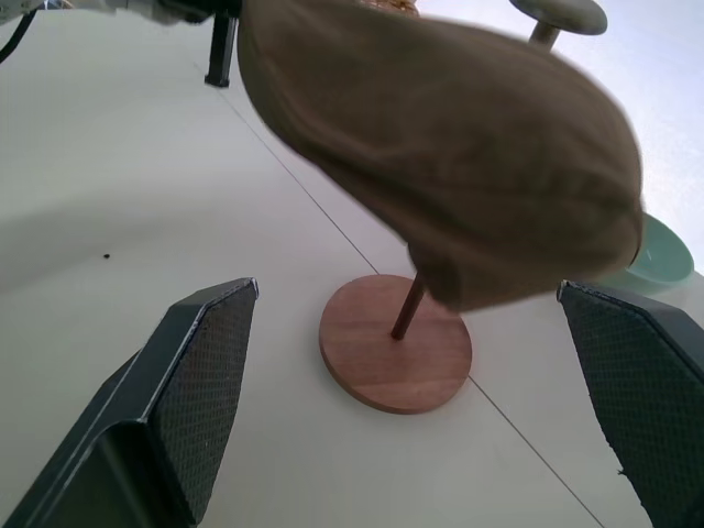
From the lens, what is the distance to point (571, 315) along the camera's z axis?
0.328ft

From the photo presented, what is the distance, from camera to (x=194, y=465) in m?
0.068

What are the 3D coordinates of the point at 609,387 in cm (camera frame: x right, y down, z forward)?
(5.1, 2.4, 8.3)

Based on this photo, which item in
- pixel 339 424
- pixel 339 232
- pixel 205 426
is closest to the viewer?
pixel 205 426

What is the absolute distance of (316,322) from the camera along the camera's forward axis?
38.7 centimetres

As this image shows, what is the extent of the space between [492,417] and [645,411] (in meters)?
0.307

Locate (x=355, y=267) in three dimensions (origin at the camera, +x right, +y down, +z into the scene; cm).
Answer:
(0.9, 0.4, 43.7)

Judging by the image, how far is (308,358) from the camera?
14.25 inches

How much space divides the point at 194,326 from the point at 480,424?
1.084ft

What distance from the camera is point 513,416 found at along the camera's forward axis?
35.6 cm

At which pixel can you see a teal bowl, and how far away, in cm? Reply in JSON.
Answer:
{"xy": [660, 253], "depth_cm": 49.3}

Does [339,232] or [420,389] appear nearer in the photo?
[420,389]

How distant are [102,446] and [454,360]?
345mm

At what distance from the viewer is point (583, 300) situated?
9.4 cm

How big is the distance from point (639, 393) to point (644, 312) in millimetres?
14

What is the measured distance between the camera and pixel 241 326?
9.4 cm

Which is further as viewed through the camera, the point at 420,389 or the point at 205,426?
the point at 420,389

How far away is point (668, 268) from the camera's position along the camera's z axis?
48.0 centimetres
